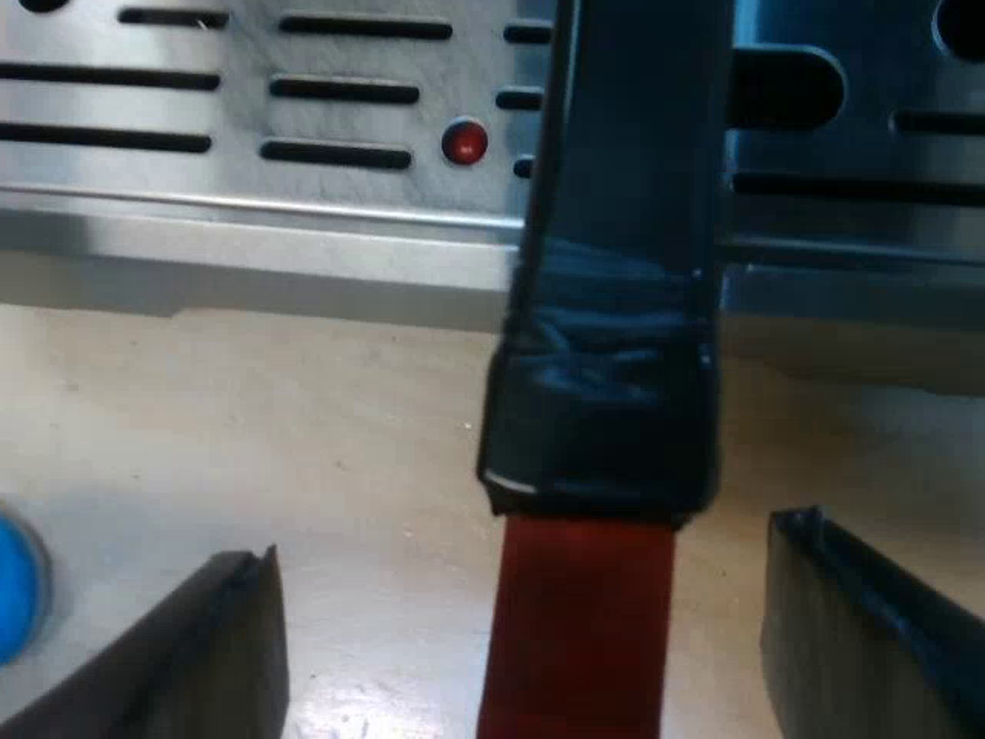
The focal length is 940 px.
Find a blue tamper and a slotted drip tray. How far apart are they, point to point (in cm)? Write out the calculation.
Blue tamper: pixel (13, 593), depth ≈ 26.7 cm
Slotted drip tray: pixel (385, 54), depth ≈ 22.6 cm
Gap across the image ≈ 17.6 cm
Depth gap = 26.7 - 22.6 = 4.1 cm
Total distance = √(gap across the image² + depth gap²) = √(17.6² + 4.1²) = 18.1 cm
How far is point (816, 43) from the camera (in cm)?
21.4
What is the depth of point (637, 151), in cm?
10.9
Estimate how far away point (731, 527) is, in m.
0.260
